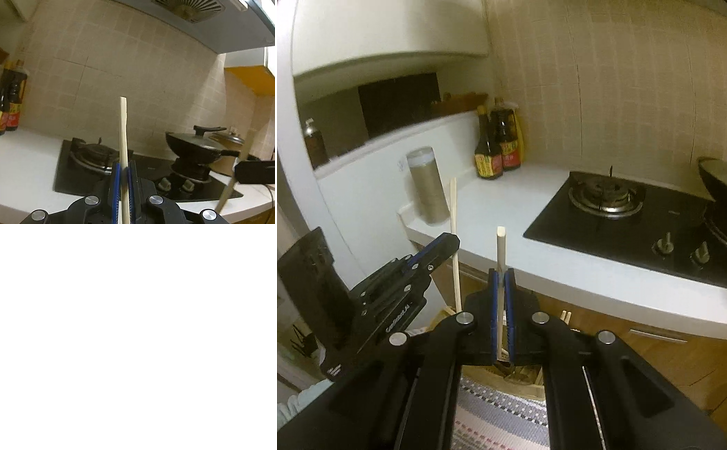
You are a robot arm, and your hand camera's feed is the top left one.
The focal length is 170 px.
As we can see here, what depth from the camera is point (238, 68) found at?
976 millimetres

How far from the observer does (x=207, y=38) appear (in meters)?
0.900

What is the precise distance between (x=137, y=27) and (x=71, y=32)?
13.28 inches

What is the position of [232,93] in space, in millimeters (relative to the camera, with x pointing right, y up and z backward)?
(711, 149, -1131)

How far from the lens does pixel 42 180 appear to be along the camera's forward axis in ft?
1.048

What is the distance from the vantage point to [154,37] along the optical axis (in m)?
0.871

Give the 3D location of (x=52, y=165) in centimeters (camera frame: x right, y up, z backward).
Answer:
(-23.2, -14.5, -41.3)

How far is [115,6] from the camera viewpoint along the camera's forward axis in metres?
0.776

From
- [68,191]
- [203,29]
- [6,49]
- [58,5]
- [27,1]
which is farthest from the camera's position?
[203,29]

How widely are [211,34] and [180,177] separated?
2.563 ft

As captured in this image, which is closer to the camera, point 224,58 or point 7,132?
point 7,132

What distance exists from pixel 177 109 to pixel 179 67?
0.795ft

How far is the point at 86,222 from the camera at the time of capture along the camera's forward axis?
0.063 m

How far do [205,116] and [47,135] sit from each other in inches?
36.13

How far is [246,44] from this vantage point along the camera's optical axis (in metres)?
0.776

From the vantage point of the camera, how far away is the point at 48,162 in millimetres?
420

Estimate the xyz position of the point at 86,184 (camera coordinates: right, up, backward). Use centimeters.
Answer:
(-12.2, -17.4, -37.5)

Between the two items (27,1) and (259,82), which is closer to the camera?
(27,1)

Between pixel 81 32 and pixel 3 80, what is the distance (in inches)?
17.23

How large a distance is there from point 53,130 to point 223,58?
116.2cm

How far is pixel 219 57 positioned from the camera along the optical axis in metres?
1.053

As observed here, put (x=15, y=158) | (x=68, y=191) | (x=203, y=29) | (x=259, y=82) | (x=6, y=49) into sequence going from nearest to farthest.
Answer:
(x=68, y=191), (x=15, y=158), (x=6, y=49), (x=203, y=29), (x=259, y=82)
